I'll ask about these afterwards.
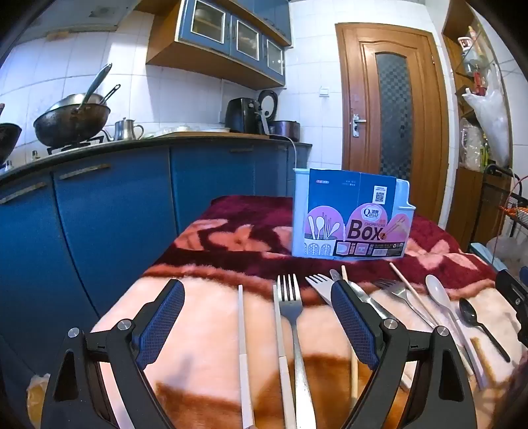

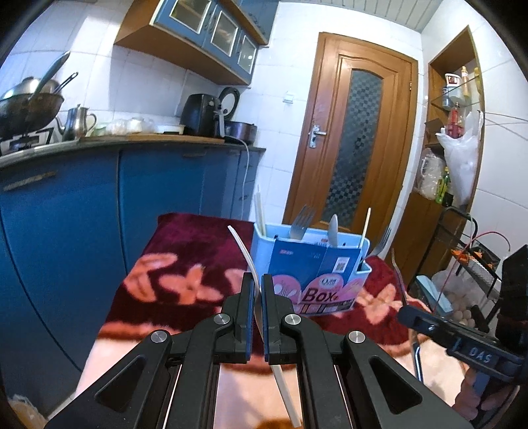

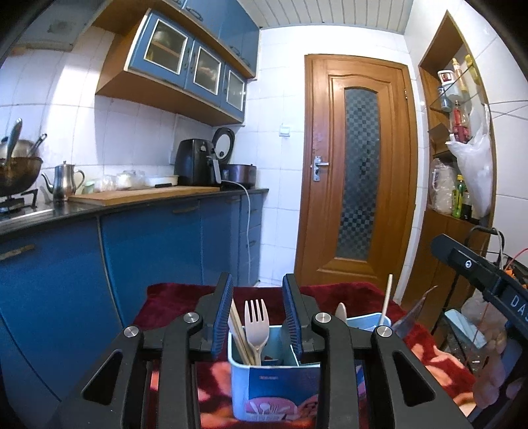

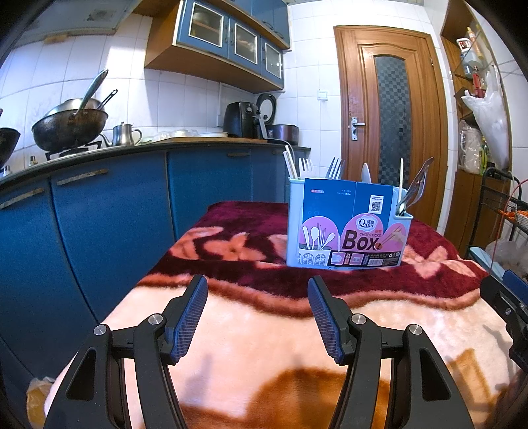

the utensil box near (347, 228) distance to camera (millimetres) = 240
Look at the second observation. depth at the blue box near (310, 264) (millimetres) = 243
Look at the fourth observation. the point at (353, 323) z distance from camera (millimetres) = 72
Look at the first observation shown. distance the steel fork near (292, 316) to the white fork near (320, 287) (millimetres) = 47
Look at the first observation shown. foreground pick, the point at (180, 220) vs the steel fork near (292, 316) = steel fork near (292, 316)
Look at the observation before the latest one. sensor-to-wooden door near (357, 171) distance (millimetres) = 1274
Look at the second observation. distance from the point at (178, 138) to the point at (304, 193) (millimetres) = 1111
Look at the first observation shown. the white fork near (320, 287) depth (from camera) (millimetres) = 199
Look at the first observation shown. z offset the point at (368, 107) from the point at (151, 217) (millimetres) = 585
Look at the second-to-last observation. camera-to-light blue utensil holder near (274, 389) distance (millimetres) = 140
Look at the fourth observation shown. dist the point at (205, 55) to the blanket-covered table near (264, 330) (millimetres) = 1213
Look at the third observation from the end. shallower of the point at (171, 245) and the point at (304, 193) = point at (171, 245)
